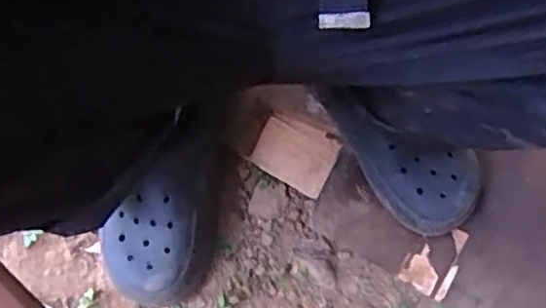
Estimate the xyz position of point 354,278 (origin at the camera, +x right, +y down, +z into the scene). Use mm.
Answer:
(89, 134, 656)

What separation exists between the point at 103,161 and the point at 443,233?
1.163 feet

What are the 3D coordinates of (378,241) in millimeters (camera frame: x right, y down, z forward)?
(116, 96, 667)

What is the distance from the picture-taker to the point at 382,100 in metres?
0.55

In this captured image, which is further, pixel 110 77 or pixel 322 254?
pixel 322 254

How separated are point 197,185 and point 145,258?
0.291 feet

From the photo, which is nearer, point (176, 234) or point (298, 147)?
point (176, 234)

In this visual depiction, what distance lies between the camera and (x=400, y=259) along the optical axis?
0.66 m

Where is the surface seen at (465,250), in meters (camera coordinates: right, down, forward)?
(0.209, 0.104, 0.654)

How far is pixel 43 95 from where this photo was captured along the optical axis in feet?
1.67

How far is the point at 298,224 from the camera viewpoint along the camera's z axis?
68.1 centimetres

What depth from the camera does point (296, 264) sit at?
0.66 metres

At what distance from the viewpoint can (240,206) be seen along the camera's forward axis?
693 millimetres

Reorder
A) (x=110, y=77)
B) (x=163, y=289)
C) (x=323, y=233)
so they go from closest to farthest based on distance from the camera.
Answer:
(x=110, y=77) < (x=163, y=289) < (x=323, y=233)

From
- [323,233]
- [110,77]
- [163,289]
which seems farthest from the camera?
[323,233]

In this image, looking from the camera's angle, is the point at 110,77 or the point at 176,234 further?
the point at 176,234

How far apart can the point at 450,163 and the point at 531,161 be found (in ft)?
0.32

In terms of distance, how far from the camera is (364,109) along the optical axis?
566 millimetres

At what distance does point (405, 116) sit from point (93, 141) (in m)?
0.28

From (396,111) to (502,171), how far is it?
18.8 cm

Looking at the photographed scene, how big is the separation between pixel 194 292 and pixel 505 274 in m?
0.33

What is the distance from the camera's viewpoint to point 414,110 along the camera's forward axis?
534 mm

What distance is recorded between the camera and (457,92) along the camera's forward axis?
18.11 inches
